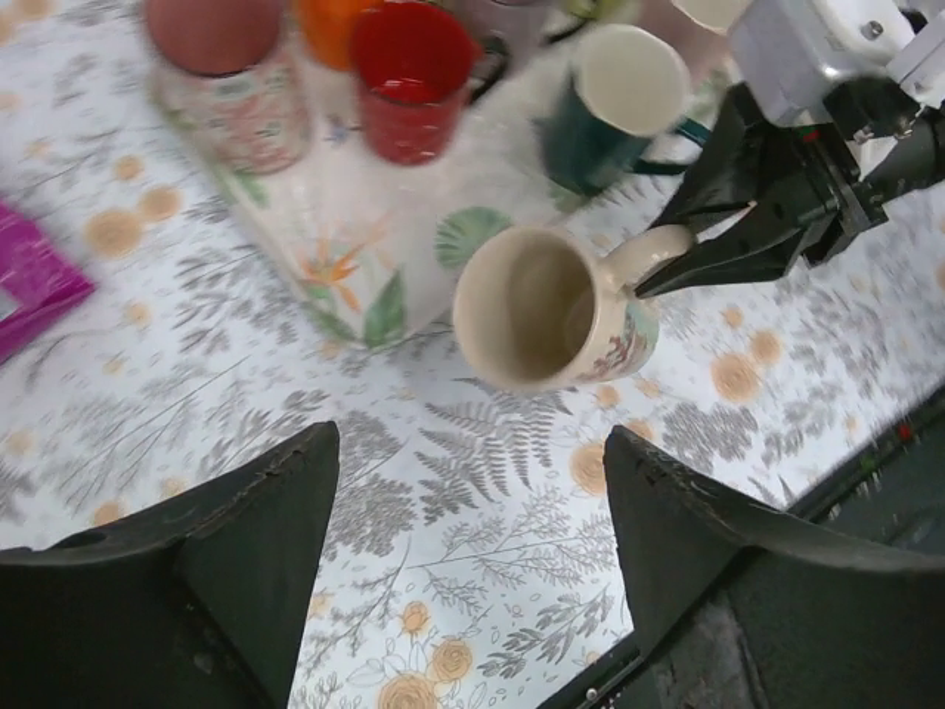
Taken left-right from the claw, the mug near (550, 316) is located 50 mm right.
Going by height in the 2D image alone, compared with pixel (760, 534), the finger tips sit higher.
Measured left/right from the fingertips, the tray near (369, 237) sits 83 mm left.
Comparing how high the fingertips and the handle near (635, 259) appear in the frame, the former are lower.
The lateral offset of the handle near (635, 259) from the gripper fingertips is 84 mm right.
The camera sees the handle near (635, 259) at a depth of 299 mm.
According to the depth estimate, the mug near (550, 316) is 376 mm from the camera.
